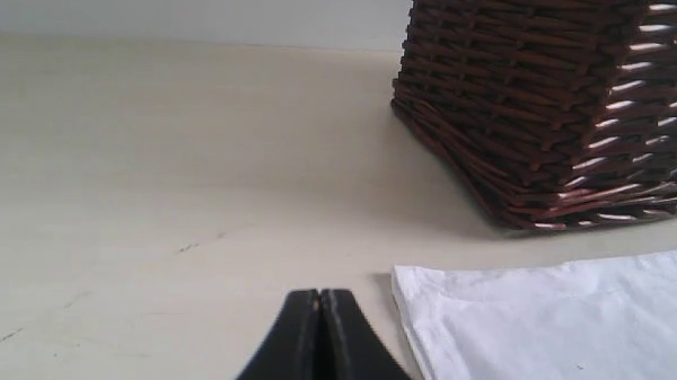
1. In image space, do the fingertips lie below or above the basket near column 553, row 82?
below
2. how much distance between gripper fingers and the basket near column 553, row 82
around 31.2 cm
